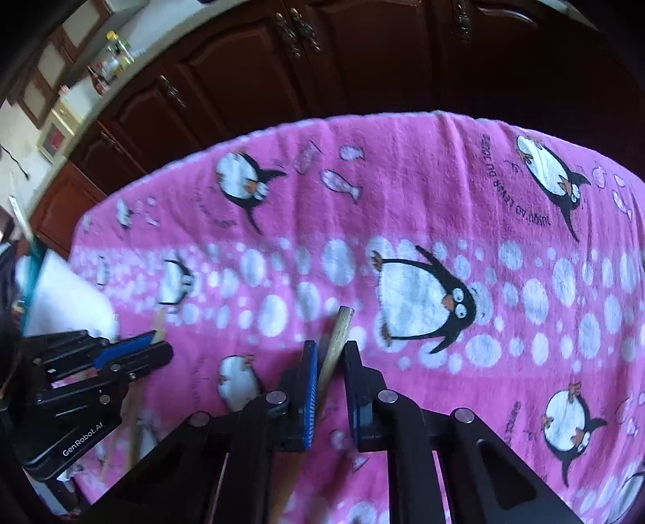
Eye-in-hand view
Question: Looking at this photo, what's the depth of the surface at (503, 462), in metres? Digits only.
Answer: 0.043

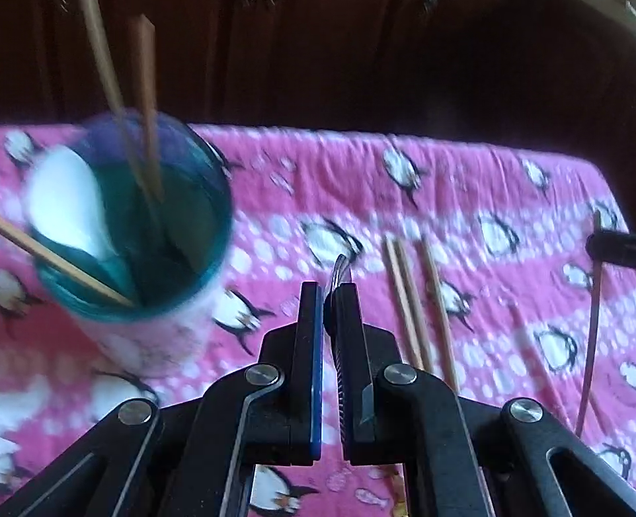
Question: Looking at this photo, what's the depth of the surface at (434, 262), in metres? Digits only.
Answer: 0.379

